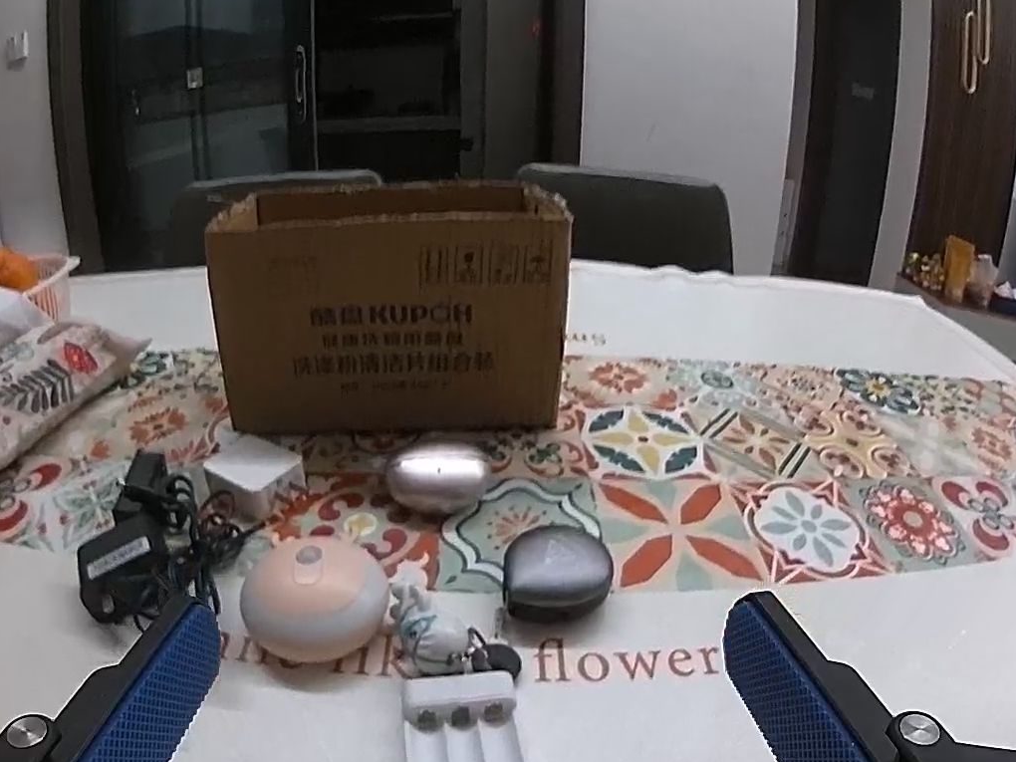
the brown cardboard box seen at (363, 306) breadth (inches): 8.8
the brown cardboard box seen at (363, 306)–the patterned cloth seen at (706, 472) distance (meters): 0.247
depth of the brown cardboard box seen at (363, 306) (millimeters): 368
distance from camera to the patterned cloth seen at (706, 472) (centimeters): 38.7
